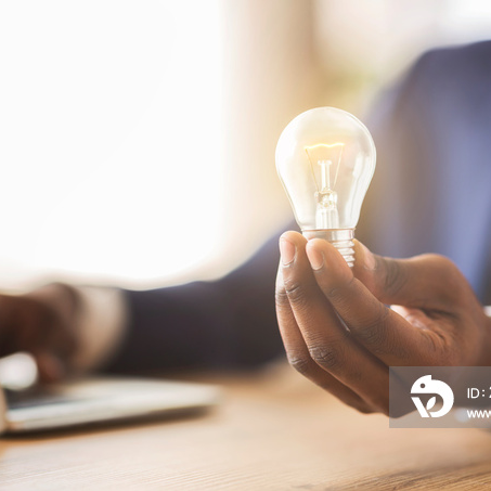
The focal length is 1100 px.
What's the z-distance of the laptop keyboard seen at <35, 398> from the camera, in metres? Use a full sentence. The laptop keyboard seen at <35, 398> appears at a camera distance of 0.776 metres.
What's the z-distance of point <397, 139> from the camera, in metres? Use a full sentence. Point <397, 139> appears at a camera distance of 1.367 metres.
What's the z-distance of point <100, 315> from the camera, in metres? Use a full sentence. Point <100, 315> appears at a camera distance of 1.015 metres.
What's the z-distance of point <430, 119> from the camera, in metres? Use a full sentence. Point <430, 119> appears at a camera distance of 1.311 metres.
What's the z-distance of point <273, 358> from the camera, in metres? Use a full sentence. Point <273, 358> appears at a camera distance of 1.138 metres.
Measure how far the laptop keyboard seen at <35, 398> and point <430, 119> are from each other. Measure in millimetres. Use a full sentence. The distance separating the laptop keyboard seen at <35, 398> and point <430, 119> is roughly 705 millimetres.
